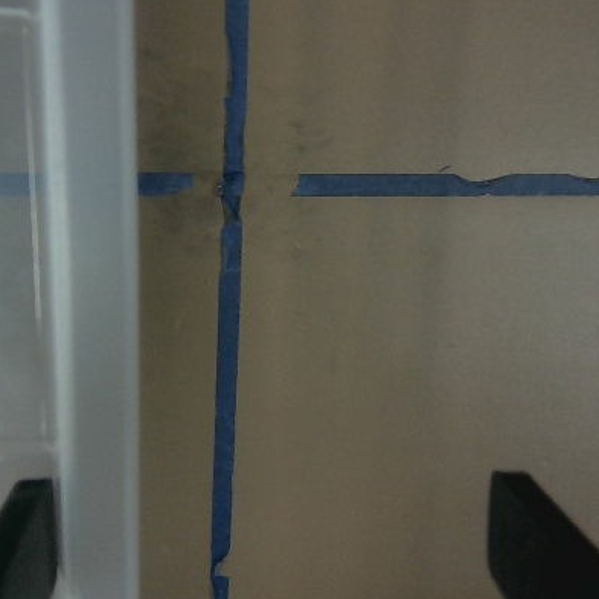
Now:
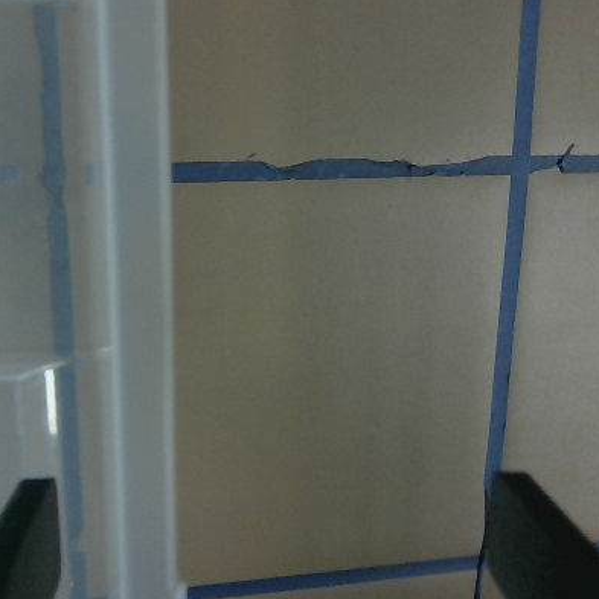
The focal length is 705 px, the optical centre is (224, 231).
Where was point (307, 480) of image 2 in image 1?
[469, 513]
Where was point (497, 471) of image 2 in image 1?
out of view
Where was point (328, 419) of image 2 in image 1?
[498, 451]
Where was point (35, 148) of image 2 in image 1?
[215, 155]
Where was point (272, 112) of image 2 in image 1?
[471, 121]
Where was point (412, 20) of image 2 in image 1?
out of view
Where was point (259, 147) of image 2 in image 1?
[454, 159]
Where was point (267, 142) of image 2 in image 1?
[463, 154]
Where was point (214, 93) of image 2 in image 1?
[410, 99]
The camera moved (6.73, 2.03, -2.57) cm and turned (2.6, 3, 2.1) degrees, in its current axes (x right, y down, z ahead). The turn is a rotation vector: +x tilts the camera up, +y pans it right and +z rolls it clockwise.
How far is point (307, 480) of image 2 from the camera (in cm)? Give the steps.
Match in image 1: (469, 513)
Lens distortion: small
Corrected for the turn = (469, 513) rotated by (-2.6, -3, -2.1) degrees = (443, 537)
Disparity in x = 443 - 307 = 136 px
Pixels from centre = 443 - 224 = 219 px
Depth = (focal length * move right - pixels from centre * move ahead) / disparity = (705 * 6.73 - 219 * (-2.57)) / 136 = (4744.65 - (-562.83)) / 136 = 5307.48 / 136 = 39.0 cm
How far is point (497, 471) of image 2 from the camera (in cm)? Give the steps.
Match in image 1: out of view, so can't triangulate
Depth ≈ 40.7 cm
